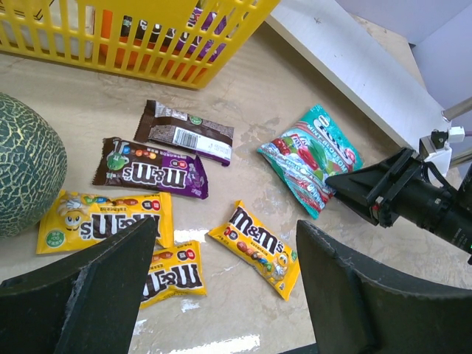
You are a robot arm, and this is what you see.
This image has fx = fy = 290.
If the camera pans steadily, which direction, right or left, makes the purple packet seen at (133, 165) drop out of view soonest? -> right
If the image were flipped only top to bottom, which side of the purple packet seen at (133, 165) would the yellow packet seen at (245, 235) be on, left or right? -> right
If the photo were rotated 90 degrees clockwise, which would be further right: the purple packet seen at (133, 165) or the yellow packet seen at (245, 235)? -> the purple packet
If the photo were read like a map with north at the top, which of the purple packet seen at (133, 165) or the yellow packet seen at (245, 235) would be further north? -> the purple packet
